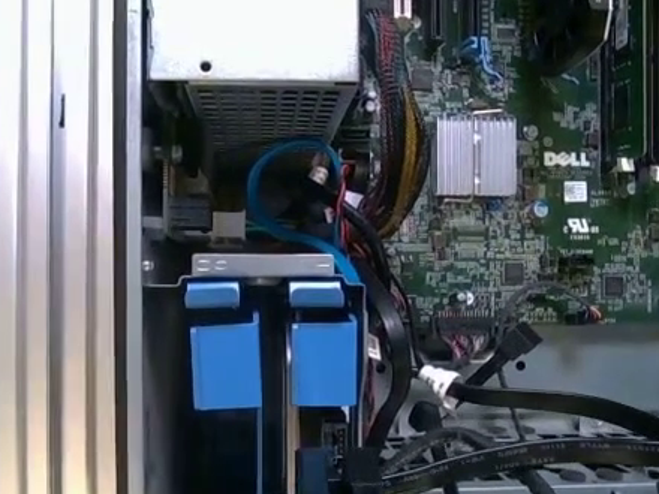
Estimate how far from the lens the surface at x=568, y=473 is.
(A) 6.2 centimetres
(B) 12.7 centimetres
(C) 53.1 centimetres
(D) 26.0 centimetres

D

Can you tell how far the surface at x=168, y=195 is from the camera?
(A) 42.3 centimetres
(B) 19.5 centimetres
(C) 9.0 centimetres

B

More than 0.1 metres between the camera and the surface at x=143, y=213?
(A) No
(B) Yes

B

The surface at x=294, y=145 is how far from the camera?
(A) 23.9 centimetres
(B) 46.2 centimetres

A

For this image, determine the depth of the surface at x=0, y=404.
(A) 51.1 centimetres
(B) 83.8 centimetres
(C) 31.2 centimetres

C

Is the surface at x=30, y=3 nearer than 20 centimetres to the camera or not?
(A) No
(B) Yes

A

